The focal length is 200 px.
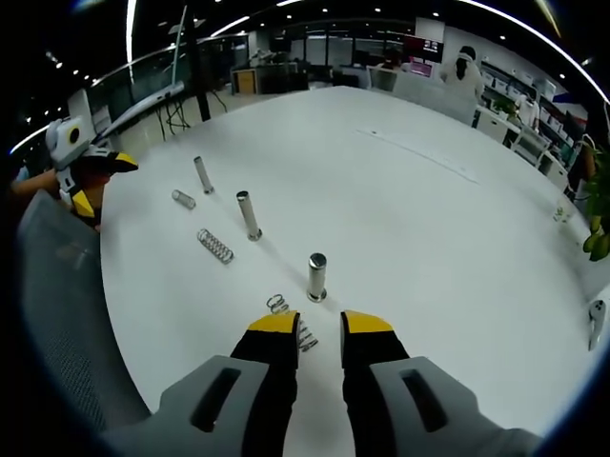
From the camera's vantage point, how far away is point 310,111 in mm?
536

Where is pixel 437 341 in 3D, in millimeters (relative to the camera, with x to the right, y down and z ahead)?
(108, 101, 129)

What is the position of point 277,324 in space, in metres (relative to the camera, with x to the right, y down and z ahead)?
(-0.017, 0.047, 0.088)

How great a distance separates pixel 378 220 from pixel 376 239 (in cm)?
3.0

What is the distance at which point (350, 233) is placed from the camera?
216 mm

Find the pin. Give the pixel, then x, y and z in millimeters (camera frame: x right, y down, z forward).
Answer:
(315, 276), at (2, 36, 137)

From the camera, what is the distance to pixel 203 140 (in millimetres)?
422

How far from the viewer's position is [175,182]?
0.30m

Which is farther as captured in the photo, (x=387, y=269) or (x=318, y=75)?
(x=318, y=75)

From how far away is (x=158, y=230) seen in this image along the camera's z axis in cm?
21.9

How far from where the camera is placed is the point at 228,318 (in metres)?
0.15

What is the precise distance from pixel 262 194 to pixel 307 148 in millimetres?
152

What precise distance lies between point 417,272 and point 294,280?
0.12 meters

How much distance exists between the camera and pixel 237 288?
171 mm

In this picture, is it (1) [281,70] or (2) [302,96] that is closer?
(2) [302,96]

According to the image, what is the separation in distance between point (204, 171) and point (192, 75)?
1.777ft

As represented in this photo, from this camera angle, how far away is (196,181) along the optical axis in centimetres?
29.5

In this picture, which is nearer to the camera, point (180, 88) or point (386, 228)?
point (386, 228)
